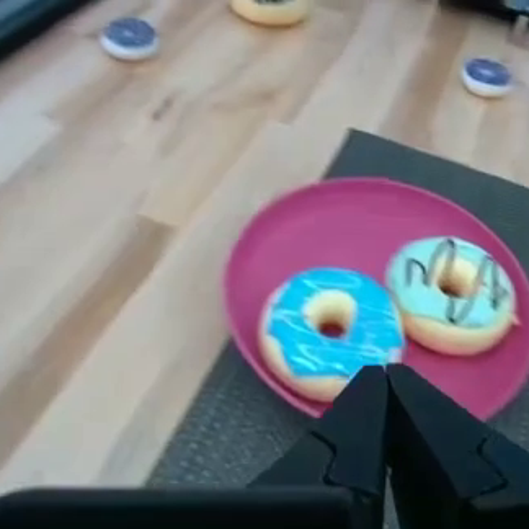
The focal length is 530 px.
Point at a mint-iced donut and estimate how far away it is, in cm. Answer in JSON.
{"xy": [451, 284], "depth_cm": 33.4}
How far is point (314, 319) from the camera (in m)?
0.301
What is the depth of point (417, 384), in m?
0.094
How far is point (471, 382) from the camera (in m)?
0.315
